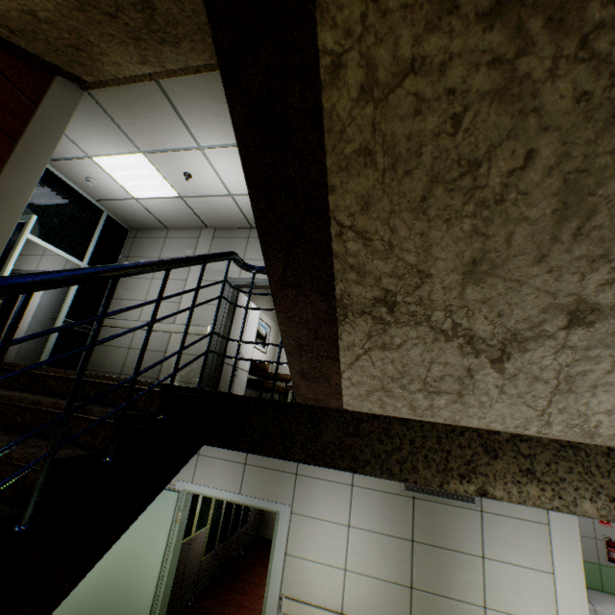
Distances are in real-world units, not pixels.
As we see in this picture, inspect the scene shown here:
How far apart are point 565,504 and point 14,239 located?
606 centimetres

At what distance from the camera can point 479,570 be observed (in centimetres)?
370

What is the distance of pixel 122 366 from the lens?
577 cm

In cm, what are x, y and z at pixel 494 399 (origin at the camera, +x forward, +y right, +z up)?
(118, 72, -35)

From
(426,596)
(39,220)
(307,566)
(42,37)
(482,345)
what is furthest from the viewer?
(39,220)

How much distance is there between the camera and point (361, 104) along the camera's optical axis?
68 cm

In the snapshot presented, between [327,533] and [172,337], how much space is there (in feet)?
13.3

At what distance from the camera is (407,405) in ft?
4.34

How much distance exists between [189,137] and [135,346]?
384 centimetres

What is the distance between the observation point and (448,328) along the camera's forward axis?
3.34ft

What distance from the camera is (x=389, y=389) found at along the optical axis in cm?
129

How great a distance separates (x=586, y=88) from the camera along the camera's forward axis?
1.93ft

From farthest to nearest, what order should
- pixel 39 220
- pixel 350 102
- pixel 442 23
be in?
pixel 39 220 > pixel 350 102 > pixel 442 23

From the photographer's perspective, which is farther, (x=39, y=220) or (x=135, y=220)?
(x=135, y=220)

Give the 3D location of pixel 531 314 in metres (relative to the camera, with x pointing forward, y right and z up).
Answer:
(0.92, 0.67, -0.02)

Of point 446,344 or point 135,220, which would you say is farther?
point 135,220

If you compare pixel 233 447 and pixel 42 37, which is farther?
pixel 42 37

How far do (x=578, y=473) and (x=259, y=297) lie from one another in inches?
320

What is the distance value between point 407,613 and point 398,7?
5382 mm

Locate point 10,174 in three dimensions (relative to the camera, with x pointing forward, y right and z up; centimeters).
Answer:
(304, -294, 132)

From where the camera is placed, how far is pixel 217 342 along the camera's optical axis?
5516 mm

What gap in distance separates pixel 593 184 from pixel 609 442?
3.54 ft

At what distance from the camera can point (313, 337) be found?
3.92 feet
